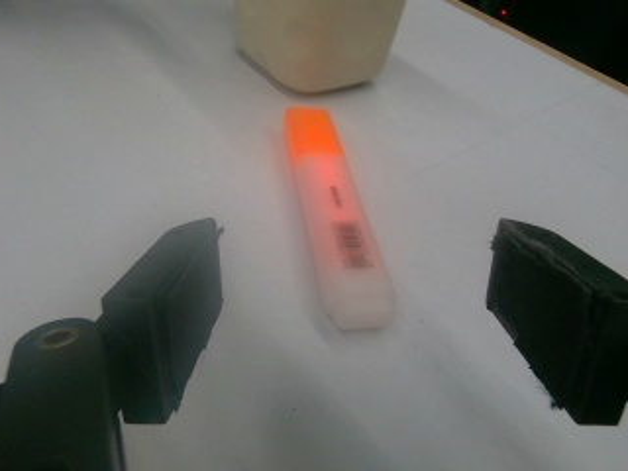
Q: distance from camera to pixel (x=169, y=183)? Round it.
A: Looks like 0.18 m.
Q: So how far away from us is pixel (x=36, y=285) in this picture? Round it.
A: Looks like 0.14 m.
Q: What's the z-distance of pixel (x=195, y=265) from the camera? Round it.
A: Around 0.08 m.
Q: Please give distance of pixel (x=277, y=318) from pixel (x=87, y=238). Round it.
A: I'd say 0.07 m.
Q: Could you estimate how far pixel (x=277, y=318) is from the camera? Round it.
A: Close to 0.15 m.
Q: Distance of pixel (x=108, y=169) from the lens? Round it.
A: Somewhere near 0.18 m.
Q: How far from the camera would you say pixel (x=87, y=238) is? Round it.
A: That's 0.15 m.
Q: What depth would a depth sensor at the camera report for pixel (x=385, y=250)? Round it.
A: It's about 0.18 m away.
